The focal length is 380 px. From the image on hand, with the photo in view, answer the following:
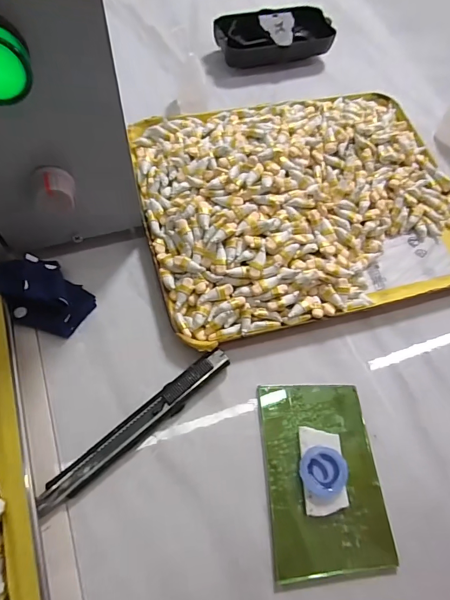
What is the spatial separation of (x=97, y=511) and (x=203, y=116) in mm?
299

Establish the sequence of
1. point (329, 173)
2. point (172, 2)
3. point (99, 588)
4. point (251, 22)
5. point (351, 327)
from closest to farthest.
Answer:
point (99, 588) → point (351, 327) → point (329, 173) → point (251, 22) → point (172, 2)

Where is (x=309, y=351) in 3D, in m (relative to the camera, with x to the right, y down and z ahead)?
(0.057, 0.035, 0.257)

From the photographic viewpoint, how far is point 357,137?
0.32 metres

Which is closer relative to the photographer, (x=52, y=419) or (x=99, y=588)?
(x=99, y=588)

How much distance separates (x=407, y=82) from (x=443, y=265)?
0.21m

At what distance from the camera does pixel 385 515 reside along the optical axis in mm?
211

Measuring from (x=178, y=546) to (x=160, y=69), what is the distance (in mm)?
383

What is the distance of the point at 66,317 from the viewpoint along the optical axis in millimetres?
247

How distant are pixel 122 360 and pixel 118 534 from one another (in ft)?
0.32

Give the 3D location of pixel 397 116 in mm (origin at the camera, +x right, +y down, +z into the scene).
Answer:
(155, -164, 350)

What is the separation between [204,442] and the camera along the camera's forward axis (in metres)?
0.23

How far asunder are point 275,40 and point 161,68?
0.11m

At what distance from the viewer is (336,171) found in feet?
1.00

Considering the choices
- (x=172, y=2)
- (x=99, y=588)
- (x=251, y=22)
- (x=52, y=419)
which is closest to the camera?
(x=99, y=588)

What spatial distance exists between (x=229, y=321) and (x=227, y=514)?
0.375 ft

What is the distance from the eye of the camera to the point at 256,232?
0.846ft

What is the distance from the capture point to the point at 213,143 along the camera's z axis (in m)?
0.31

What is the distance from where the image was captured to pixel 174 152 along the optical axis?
11.73 inches

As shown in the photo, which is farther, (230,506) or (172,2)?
(172,2)

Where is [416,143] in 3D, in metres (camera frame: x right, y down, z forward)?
(0.165, -0.135, 0.334)

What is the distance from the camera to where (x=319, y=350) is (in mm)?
258

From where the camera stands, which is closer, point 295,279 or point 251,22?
point 295,279
